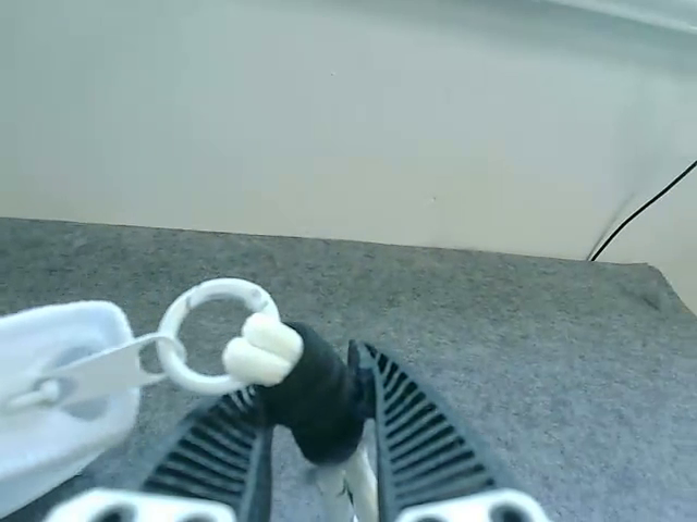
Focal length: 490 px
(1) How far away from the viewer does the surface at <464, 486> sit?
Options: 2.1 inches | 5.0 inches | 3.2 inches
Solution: 3.2 inches
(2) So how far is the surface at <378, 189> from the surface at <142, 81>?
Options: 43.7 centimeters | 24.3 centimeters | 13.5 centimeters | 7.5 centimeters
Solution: 24.3 centimeters
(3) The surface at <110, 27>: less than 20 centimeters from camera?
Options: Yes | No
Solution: No
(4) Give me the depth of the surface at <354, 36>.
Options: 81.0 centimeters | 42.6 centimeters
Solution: 42.6 centimeters
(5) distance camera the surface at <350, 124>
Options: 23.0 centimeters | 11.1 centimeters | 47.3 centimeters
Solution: 47.3 centimeters
